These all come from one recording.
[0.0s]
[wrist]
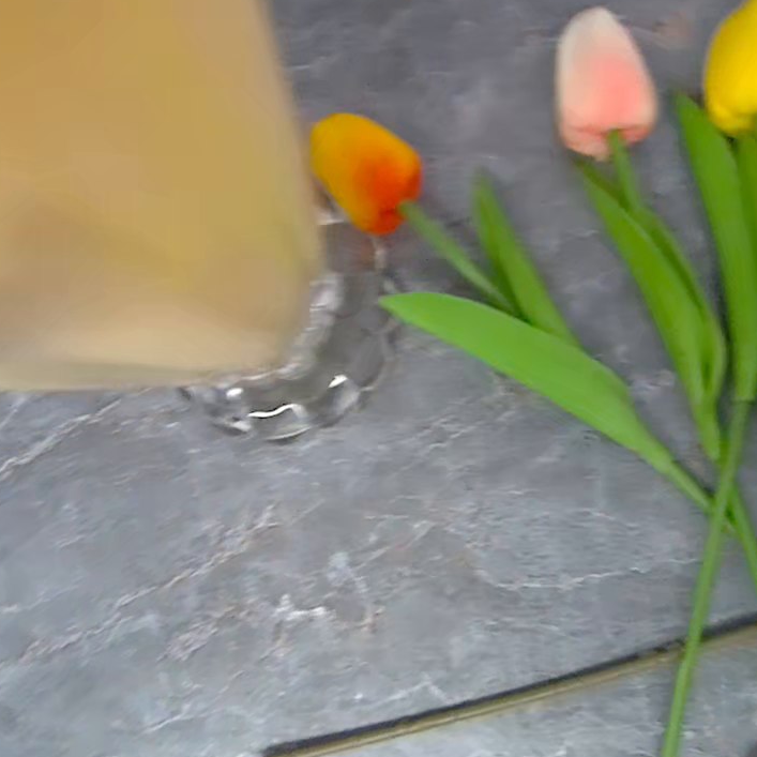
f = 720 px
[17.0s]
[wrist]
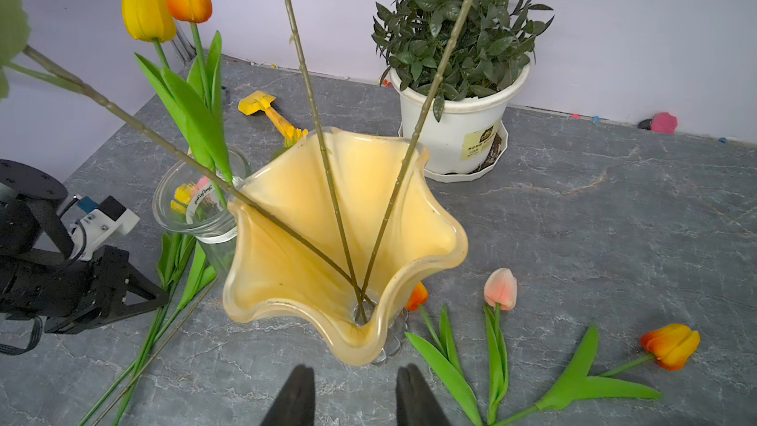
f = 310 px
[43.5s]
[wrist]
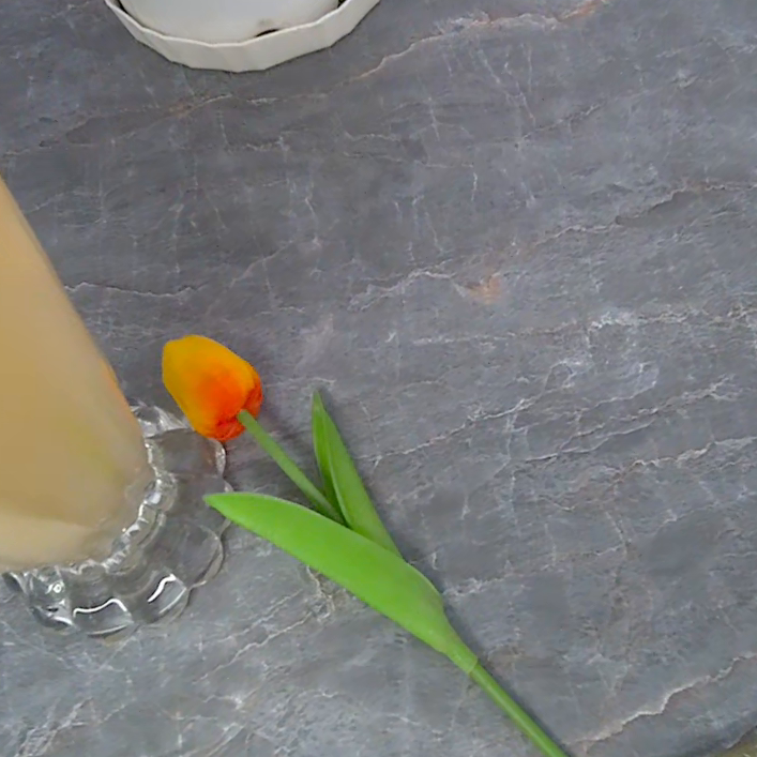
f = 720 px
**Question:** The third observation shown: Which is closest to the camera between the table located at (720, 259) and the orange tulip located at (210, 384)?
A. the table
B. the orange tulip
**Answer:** B.

